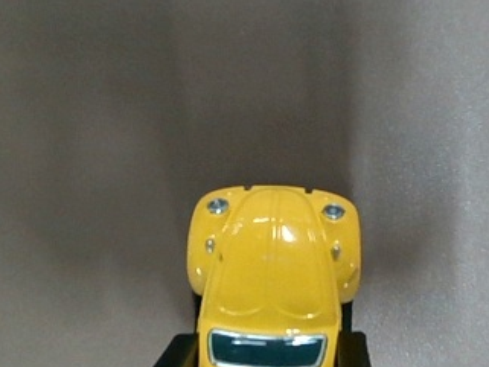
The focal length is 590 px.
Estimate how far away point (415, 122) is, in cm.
16.7
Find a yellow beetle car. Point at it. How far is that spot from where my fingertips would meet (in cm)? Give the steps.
Where the fingertips would meet: at (268, 360), depth ≈ 16.4 cm
Yellow beetle car: at (274, 250), depth ≈ 14.4 cm
Forward = object depth − fingertip depth = 14.4 − 16.4 = -2.0 cm
Right of the fingertips ≈ 0.3 cm
Down from the fingertips ≈ -3.4 cm
Total distance = √(forward² + right² + down²) = √((-2.0)² + 0.3² + (-3.4)²) = 4.0 cm
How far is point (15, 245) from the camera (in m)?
0.173
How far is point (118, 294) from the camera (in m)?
0.174
